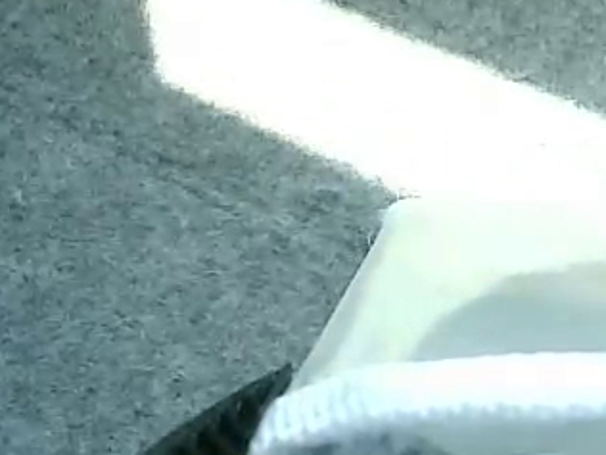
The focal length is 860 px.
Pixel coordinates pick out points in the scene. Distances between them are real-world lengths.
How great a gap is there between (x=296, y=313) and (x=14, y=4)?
14.9 cm

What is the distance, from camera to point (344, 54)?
0.31m

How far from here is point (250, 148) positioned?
0.992 feet

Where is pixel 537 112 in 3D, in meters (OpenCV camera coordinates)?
(0.083, -0.041, 0.308)

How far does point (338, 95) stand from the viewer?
0.31m

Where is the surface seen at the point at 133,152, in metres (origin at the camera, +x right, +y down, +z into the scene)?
(-0.058, -0.026, 0.301)

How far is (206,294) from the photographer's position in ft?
0.95

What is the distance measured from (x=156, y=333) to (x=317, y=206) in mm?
69

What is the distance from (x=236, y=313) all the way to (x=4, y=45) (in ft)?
0.41

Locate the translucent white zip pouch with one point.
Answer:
[572,384]

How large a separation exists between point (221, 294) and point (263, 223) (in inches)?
1.11

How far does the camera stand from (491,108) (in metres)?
0.31

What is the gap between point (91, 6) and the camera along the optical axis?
31.5cm

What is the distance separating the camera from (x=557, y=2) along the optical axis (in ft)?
1.05

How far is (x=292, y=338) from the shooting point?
0.28 m
